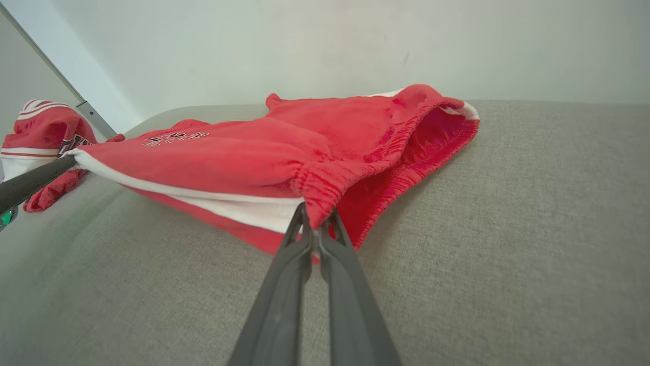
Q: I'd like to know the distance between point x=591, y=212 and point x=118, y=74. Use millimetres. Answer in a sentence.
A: The estimated distance from point x=118, y=74 to point x=591, y=212 is 1275 millimetres.
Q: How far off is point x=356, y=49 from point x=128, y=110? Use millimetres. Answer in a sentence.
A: The actual distance between point x=128, y=110 and point x=356, y=49 is close to 1092 millimetres.
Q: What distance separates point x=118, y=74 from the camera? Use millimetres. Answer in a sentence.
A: The scene depth at point x=118, y=74 is 887 millimetres.
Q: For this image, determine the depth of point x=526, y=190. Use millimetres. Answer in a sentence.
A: The camera is separated from point x=526, y=190 by 163 millimetres.
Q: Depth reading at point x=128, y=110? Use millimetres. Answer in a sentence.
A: The depth of point x=128, y=110 is 1045 millimetres.
